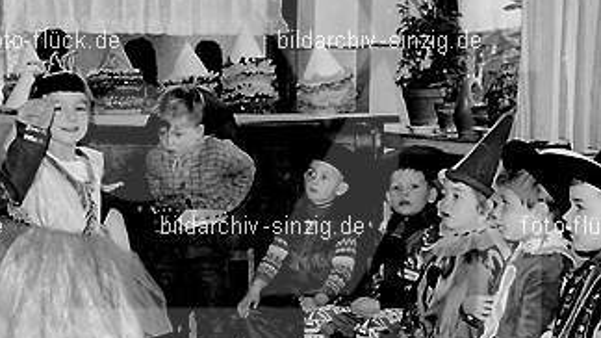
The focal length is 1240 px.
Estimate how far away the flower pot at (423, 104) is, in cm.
586.5
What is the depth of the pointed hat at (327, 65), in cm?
636.7
